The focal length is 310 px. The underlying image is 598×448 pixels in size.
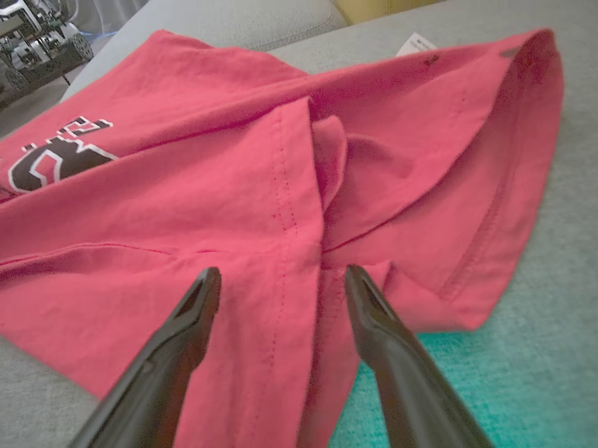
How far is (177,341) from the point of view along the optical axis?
73mm

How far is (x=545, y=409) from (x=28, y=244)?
211mm

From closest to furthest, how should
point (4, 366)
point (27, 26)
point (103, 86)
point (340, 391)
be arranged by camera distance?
point (340, 391) → point (4, 366) → point (103, 86) → point (27, 26)

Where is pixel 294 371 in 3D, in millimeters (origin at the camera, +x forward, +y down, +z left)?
(93, 44, 1)

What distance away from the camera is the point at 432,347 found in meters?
0.099

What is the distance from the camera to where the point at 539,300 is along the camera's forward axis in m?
0.099

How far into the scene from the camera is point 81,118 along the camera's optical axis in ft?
0.631

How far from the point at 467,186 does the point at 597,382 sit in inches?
2.80

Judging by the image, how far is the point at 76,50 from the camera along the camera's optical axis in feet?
7.276

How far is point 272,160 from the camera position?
0.126m

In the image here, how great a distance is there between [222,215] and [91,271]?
0.219 feet

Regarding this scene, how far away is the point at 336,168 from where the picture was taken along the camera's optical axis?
0.127m

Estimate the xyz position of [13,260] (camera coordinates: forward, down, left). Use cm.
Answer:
(13.8, 1.8, 13.9)

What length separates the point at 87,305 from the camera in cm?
11.9

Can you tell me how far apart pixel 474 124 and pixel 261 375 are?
0.401 feet

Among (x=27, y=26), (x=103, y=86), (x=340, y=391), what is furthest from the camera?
(x=27, y=26)

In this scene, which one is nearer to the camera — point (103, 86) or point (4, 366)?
point (4, 366)

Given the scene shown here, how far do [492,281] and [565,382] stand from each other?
0.107 ft

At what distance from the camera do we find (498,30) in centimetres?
21.9

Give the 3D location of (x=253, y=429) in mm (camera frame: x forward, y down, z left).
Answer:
(89, 60, 13)

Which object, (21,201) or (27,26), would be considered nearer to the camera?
(21,201)

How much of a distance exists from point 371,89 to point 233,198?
0.082m

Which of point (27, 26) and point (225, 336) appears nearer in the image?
point (225, 336)
